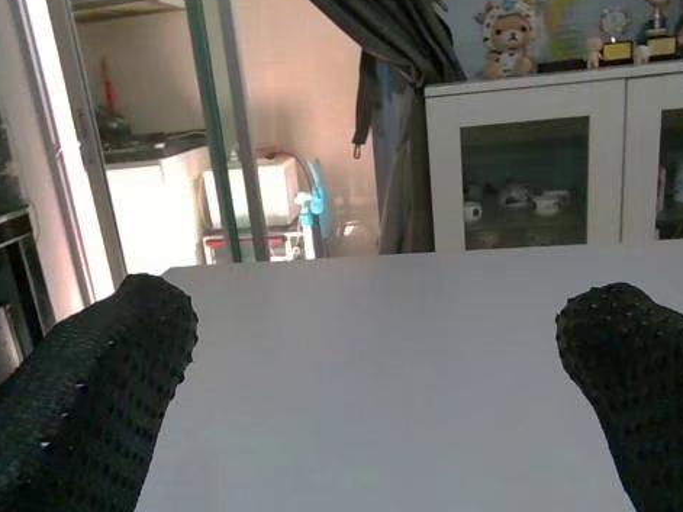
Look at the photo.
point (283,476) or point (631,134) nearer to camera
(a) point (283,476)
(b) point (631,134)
(a) point (283,476)
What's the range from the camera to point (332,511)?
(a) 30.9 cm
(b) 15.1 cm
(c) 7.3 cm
(a) 30.9 cm
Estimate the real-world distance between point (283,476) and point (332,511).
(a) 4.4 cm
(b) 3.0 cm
(a) 4.4 cm
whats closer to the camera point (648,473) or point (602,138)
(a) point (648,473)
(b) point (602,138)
(a) point (648,473)
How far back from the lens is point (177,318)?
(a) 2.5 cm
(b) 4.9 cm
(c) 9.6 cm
(c) 9.6 cm
